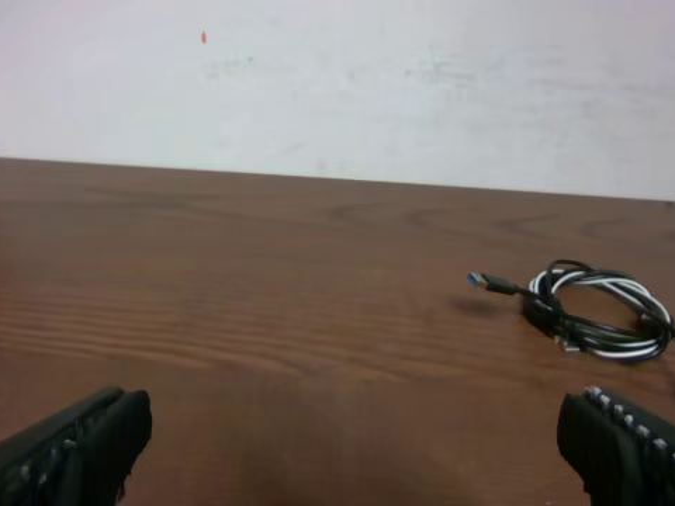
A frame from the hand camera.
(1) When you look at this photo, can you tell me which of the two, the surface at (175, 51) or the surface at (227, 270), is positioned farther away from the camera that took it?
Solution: surface at (175, 51)
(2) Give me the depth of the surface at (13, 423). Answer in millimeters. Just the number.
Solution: 283
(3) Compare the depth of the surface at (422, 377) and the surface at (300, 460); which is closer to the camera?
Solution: surface at (300, 460)
